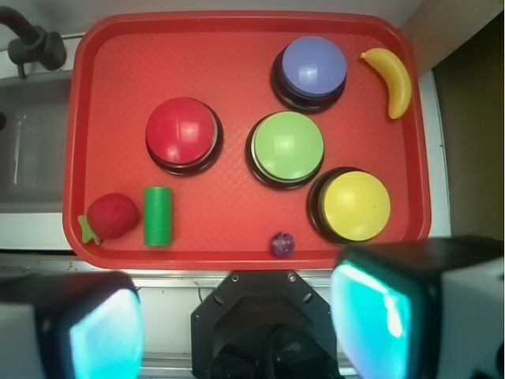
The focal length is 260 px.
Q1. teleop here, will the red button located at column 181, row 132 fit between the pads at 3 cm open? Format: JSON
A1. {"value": false}

